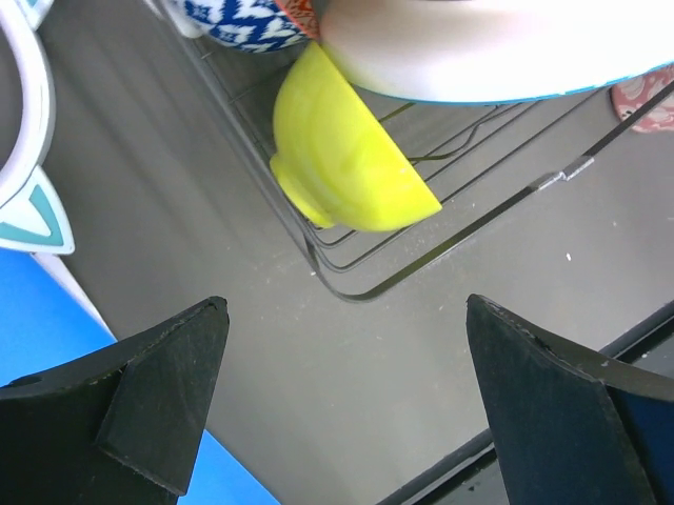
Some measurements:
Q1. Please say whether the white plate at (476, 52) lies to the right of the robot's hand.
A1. yes

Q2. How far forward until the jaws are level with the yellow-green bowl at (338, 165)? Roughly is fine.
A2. About 7 cm.

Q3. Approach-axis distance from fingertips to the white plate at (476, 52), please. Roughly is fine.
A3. 7 cm along the approach axis.

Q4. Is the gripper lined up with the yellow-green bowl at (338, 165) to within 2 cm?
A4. yes

